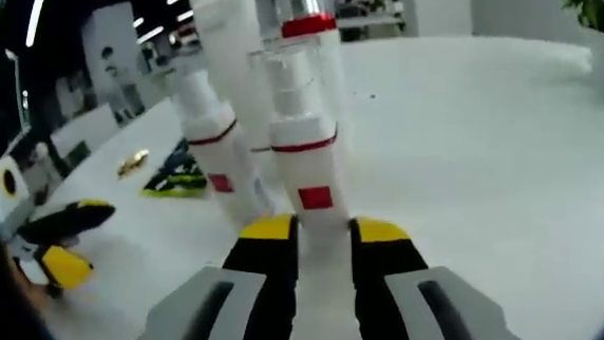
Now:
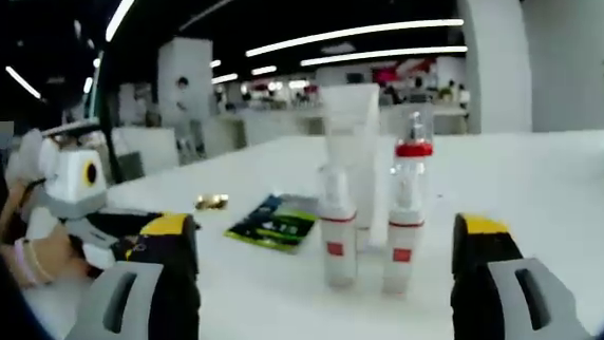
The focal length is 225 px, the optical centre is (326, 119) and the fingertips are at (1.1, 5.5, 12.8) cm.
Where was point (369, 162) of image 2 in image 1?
[251, 58]
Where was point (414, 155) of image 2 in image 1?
[304, 33]
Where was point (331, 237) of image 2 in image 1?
[208, 167]
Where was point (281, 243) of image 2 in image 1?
[191, 187]
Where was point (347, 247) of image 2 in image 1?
[237, 178]
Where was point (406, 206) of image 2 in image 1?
[294, 112]
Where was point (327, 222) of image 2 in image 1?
[196, 147]
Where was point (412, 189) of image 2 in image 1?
[300, 83]
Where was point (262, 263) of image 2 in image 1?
[172, 216]
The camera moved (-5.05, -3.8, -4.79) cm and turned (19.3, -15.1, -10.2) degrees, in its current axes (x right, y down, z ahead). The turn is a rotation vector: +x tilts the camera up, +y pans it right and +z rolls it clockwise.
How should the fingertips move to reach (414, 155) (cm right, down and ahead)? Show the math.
Match in image 1: (304, 33)
Lens distortion: too large to triangulate
Depth by eye ≈ 19.2 cm
Right of the camera ≈ 8.0 cm
Down from the camera ≈ 3.3 cm
Offset = (right, down, depth) − fingertips = (8.0, 3.3, 19.2) − (1.1, 5.5, 12.8) = (6.9, -2.2, 6.4) cm
Between the fingers? no
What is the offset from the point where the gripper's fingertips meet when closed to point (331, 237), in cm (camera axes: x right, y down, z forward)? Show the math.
Match in image 1: (208, 167)
Lens distortion: too large to triangulate
Depth by eye ≈ 16.5 cm
Right of the camera ≈ 0.4 cm
Down from the camera ≈ 9.6 cm
Offset = (right, down, depth) − fingertips = (0.4, 9.6, 16.5) − (1.1, 5.5, 12.8) = (-0.7, 4.1, 3.7) cm
Between the fingers? no
